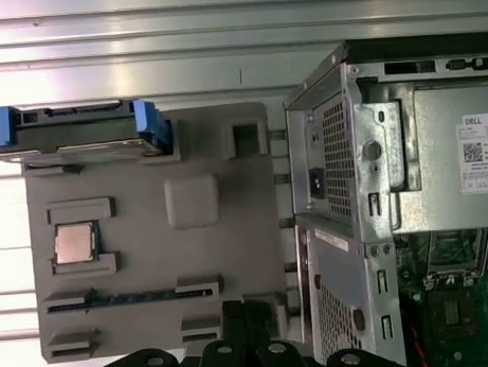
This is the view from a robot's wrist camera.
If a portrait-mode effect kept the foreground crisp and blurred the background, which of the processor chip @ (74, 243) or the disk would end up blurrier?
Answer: the processor chip
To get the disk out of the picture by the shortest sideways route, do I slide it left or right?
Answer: left
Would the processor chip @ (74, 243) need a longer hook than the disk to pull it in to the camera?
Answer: yes
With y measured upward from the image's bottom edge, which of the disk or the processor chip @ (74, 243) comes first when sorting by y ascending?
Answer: the processor chip
